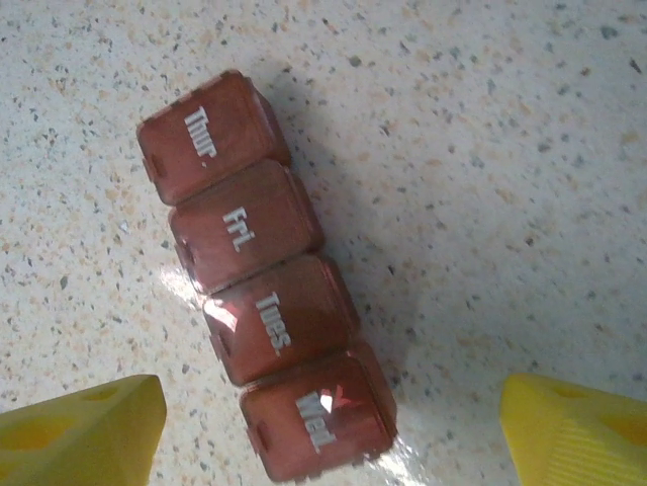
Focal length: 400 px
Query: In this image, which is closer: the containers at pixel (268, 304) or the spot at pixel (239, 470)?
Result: Going with the containers at pixel (268, 304).
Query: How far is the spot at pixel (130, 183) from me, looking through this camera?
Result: About 5.8 inches from the camera.
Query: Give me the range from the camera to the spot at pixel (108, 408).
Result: Roughly 2.9 inches.
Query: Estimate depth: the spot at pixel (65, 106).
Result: It's roughly 6.0 inches from the lens.
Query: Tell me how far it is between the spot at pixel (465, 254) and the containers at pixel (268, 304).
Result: The distance is about 2.4 inches.
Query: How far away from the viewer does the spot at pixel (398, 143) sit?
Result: Roughly 4.8 inches.
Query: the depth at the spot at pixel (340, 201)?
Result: Depth: 5.0 inches.
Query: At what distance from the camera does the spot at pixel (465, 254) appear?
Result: Somewhere near 4.6 inches.
